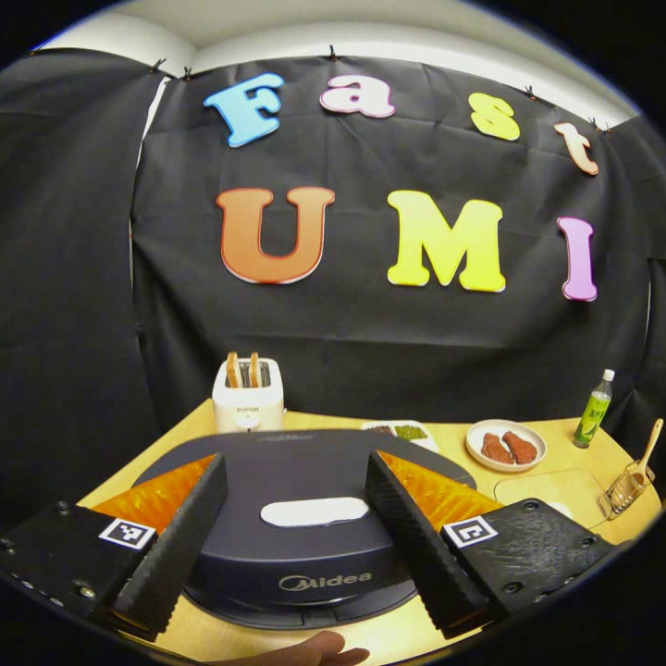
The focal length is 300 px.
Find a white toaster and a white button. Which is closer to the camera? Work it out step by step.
White toaster: at (251, 408), depth ≈ 45.5 cm
White button: at (328, 510), depth ≈ 12.1 cm
Comparison: 12.1 < 45.5
Closer to the camera: white button
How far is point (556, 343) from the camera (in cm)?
60.8
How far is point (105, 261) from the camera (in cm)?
63.7
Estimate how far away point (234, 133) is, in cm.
62.7
